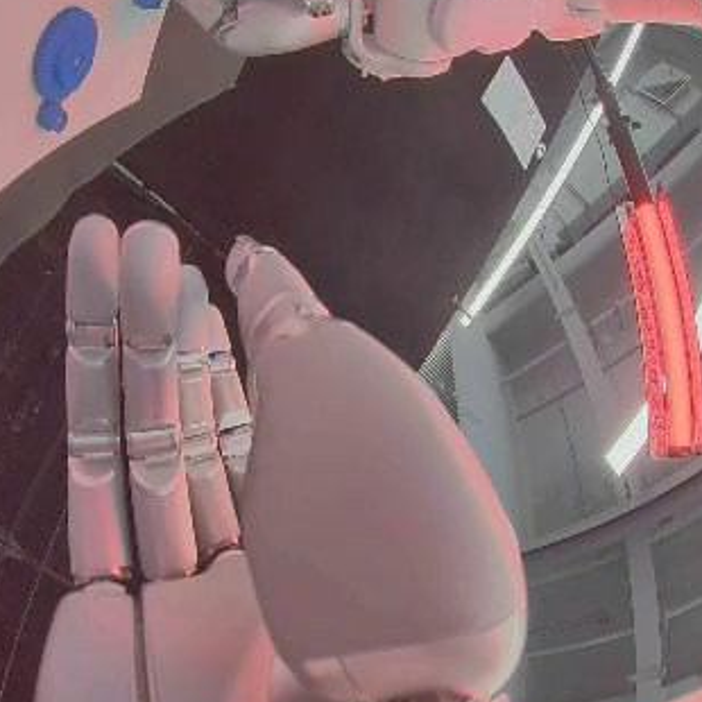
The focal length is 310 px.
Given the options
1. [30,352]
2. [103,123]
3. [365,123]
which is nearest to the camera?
[103,123]

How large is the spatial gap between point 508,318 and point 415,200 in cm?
235.4

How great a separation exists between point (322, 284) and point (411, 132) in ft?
1.76

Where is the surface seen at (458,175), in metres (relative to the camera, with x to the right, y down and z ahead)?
(0.413, -0.519, 1.052)

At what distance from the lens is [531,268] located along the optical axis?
2743mm

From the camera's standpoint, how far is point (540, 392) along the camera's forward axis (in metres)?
2.63

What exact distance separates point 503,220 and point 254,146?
977 mm

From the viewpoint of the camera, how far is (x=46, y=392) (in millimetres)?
463

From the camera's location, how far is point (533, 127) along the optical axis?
1.04 metres

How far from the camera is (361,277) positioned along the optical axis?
111.4cm

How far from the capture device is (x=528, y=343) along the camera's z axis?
2748 mm

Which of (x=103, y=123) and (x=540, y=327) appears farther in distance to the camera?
(x=540, y=327)

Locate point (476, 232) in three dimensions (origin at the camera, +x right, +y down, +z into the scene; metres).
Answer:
(0.510, -0.378, 1.155)

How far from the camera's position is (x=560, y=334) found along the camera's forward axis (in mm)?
2516

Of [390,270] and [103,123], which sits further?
[390,270]

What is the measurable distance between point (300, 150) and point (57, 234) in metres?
0.75

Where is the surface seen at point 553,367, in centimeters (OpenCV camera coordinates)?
(191.7, 11.1, 257.8)

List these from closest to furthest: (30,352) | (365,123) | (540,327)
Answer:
1. (30,352)
2. (365,123)
3. (540,327)

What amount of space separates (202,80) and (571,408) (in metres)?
3.06

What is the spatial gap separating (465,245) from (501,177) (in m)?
0.27

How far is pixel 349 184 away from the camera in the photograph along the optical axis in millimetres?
985

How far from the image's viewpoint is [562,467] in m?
2.25

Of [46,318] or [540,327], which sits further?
[540,327]
